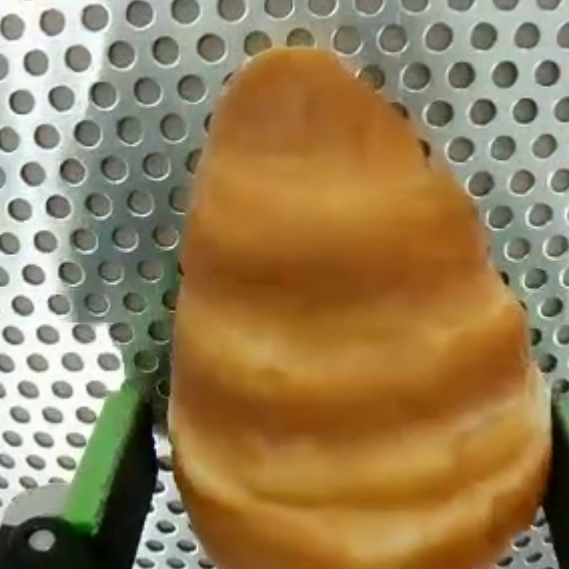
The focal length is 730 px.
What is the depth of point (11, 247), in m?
0.135
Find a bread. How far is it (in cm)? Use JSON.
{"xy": [359, 399], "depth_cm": 10.1}
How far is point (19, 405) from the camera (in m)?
0.148
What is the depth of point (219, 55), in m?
0.125
